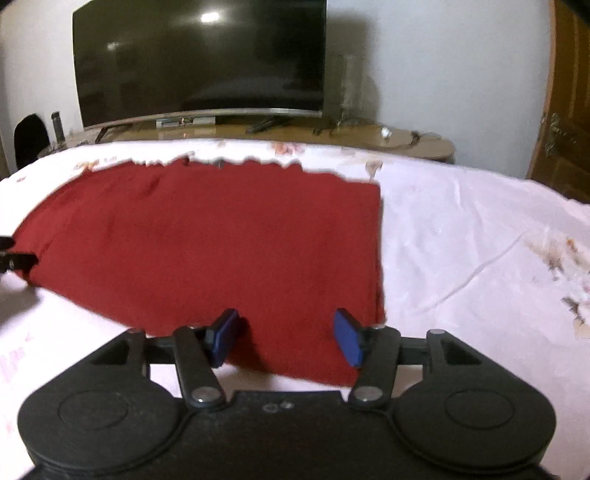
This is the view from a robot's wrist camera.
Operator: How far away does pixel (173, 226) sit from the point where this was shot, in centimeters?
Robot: 23
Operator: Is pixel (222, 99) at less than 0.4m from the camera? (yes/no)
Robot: no
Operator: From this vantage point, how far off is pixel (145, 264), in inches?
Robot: 8
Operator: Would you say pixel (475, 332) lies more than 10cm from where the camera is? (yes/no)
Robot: yes
